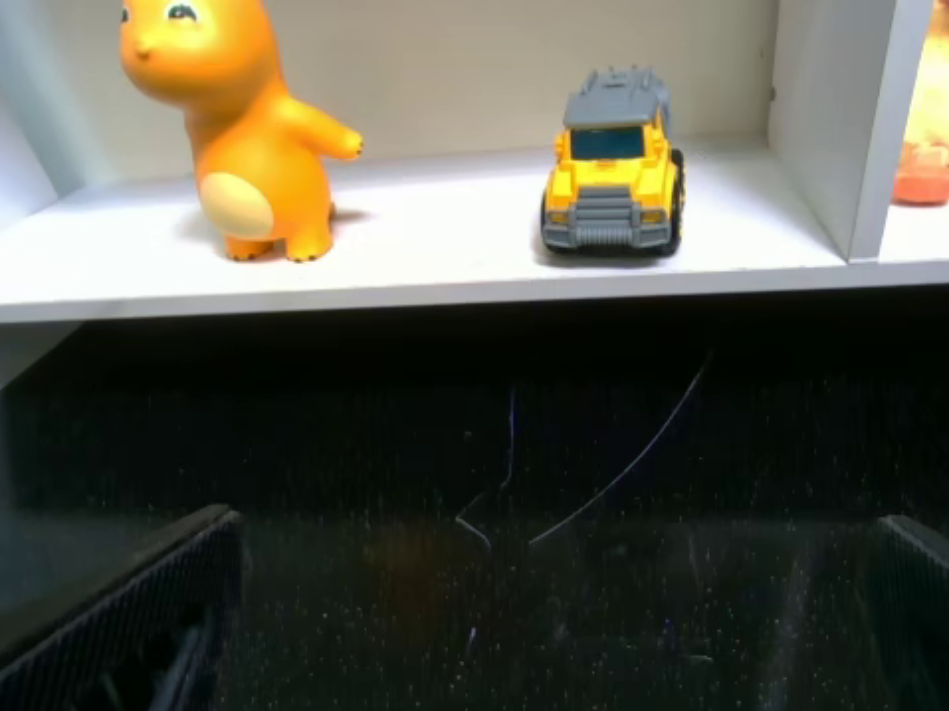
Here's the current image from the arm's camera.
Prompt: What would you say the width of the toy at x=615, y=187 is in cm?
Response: 6.1 cm

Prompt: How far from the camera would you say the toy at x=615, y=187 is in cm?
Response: 28.7 cm

